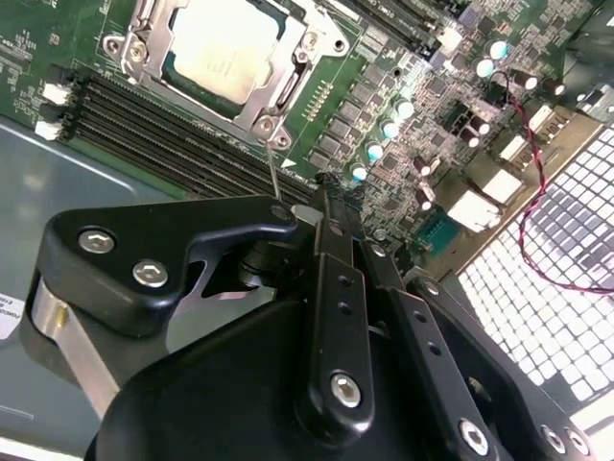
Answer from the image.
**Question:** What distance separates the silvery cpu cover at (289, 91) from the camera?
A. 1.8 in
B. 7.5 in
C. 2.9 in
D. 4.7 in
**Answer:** B

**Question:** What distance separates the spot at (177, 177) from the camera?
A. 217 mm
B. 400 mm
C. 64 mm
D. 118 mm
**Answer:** A

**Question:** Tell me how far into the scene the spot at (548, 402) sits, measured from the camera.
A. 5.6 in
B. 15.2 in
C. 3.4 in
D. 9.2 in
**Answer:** C

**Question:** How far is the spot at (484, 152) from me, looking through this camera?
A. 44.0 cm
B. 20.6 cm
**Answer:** B

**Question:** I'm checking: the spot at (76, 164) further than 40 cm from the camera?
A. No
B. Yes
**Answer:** A

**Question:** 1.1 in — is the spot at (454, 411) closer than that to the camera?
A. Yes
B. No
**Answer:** B

